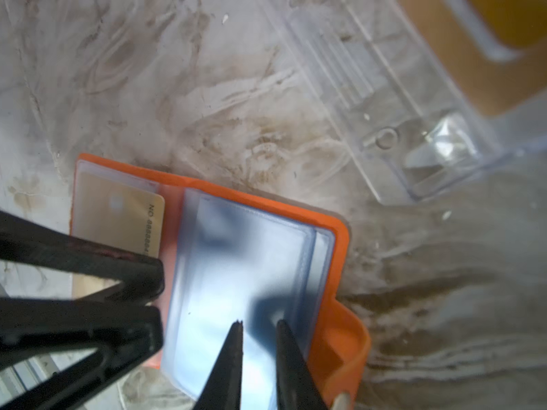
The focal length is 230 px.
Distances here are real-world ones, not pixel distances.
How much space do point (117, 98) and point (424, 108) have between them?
15.7 cm

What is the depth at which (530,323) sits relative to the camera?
0.240ft

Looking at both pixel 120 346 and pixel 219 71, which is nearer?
pixel 120 346

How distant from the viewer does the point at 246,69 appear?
0.10 m

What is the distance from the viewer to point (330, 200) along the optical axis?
0.09 metres

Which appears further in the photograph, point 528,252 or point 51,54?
point 51,54

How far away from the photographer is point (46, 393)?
0.06m

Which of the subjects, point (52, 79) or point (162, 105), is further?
point (52, 79)

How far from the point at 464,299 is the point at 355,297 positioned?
3.3cm

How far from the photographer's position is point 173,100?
4.61 inches

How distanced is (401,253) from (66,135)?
215mm

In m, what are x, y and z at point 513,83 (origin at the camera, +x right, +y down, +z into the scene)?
(0.069, -0.033, 0.070)

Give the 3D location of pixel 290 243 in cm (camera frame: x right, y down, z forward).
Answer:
(0.7, 1.5, 9.4)

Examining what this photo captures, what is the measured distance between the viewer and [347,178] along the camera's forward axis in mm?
89

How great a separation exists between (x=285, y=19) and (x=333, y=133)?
48mm

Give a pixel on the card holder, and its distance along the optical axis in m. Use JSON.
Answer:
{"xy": [339, 255], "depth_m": 0.090}

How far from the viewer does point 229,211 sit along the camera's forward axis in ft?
0.34

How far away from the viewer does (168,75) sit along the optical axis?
0.12 meters
